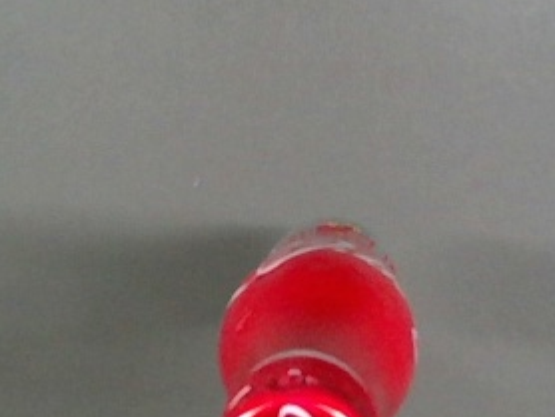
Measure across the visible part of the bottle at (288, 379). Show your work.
Actual size ≈ 4.0 cm
Endpoints: (222, 376), (407, 386)
Size in the image = √((407 − 222)² + (386 − 376)²) = 185 px
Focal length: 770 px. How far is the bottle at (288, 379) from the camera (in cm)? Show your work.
Distance = focal length × actual size ÷ size in the image = 770 × 4.0 ÷ 185 = 16.6 cm
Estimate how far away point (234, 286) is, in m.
0.424
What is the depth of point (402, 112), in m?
0.408
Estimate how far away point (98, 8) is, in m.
0.398
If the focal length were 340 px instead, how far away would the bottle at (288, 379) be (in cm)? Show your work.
Distance = focal length × actual size ÷ size in the image = 340 × 4.0 ÷ 185 = 7.4 cm
